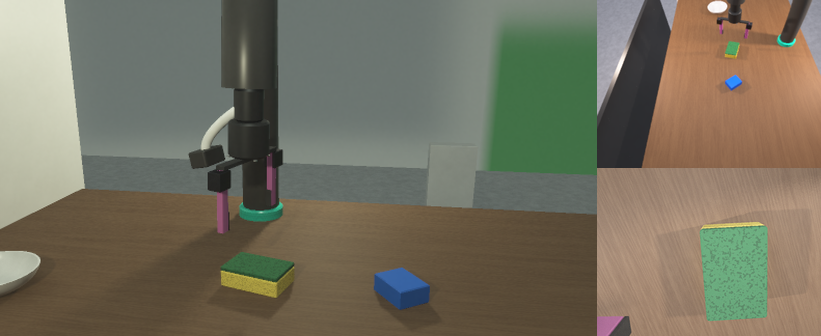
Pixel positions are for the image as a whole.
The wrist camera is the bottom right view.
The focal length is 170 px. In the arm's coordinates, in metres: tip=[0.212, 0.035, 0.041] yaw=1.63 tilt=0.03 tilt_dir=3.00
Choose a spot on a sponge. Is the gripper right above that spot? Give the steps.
Sponge: pixel (735, 270)
Going straight down, the gripper lands at: (731, 265)
Gap right in the picture ≈ 0.004 m
Gap up in the picture ≈ -0.005 m
Picture right, in the arm's axes = (cos(yaw), sin(yaw)) = (cos(1.63), sin(1.63)) = (-0.059, 0.998)
Picture up, in the arm's axes = (-sin(yaw), cos(yaw)) = (-0.998, -0.059)
Move = gap right × picture right + gap up × picture up = 0.004 × (-0.059, 0.998) + (-0.005) × (-0.998, -0.059) = (0.005, 0.004) m
New position = tip + move = (0.212, 0.035) + (0.005, 0.004) = (0.217, 0.039) m
Distance to move = √(0.005² + 0.004²) = 0.006 m
Lined up (within 0.02 m)? 0.006 < 0.02, so yes
